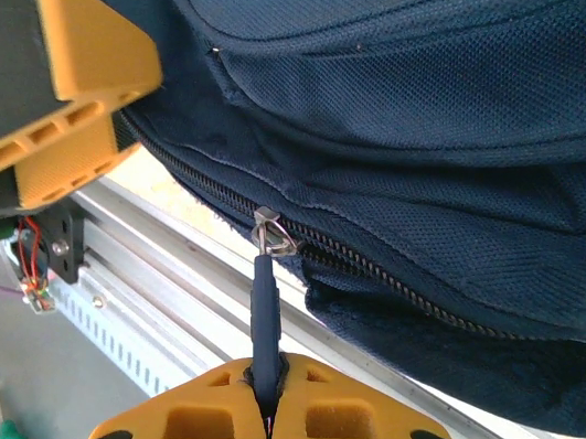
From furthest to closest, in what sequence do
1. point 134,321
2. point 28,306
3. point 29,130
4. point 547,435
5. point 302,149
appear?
point 28,306, point 134,321, point 547,435, point 302,149, point 29,130

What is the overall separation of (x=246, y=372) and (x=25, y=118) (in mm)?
77

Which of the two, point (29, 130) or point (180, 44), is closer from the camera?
point (29, 130)

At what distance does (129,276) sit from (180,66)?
0.19 meters

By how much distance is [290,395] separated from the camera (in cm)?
7.3

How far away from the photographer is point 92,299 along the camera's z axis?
0.33 m

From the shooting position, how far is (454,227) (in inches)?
3.95

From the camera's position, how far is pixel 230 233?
0.23m

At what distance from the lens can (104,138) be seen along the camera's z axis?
17.0 centimetres

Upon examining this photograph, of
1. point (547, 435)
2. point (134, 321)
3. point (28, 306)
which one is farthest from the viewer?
point (28, 306)

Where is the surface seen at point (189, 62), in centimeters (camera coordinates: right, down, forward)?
(-3.5, -5.3, 14.4)

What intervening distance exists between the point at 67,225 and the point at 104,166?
16.1cm

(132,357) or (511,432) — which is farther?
(132,357)

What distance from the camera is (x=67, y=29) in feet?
0.34

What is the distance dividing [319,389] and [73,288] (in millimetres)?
332

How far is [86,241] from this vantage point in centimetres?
31.8

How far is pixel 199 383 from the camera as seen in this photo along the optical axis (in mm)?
78

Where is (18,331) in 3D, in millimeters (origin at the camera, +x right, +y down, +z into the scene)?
(-306, 125, 463)

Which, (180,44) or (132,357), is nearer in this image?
(180,44)

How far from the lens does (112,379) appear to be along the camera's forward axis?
1.161ft

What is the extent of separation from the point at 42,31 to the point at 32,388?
51.7cm

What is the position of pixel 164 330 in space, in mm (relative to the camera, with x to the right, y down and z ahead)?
(-86, 74, 286)

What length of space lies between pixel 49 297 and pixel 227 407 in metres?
0.36
